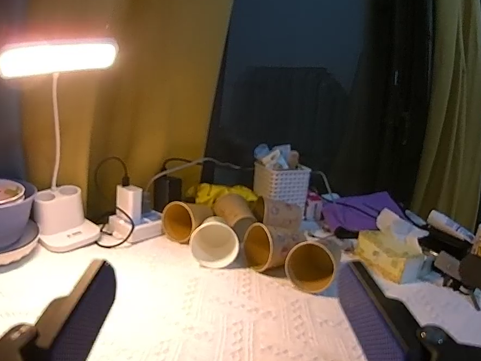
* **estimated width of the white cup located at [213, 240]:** 7.2 centimeters
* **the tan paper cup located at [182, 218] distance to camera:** 58.3 centimeters
